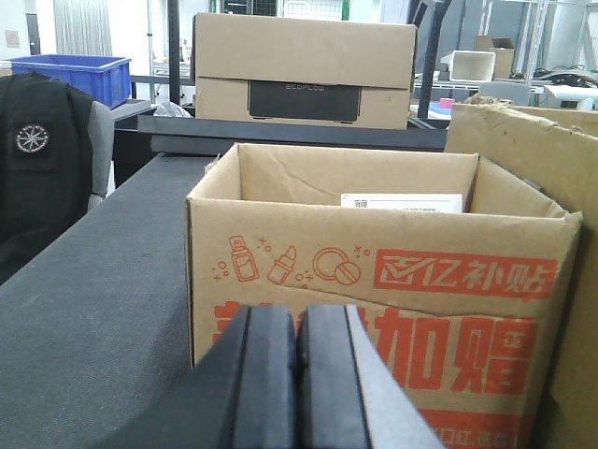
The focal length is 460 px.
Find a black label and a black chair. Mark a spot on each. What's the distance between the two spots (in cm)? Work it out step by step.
Black label: pixel (305, 103), depth ≈ 101.3 cm
Black chair: pixel (42, 159), depth ≈ 108.8 cm
Difference in the image plane ≈ 62.3 cm
Depth difference = 108.8 - 101.3 = 7.5 cm
Total distance = √(difference in the image plane² + depth difference²) = √(62.3² + 7.5²) = 62.7 cm
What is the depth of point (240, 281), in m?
0.25
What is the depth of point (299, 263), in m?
0.25
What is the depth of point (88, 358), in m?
0.37
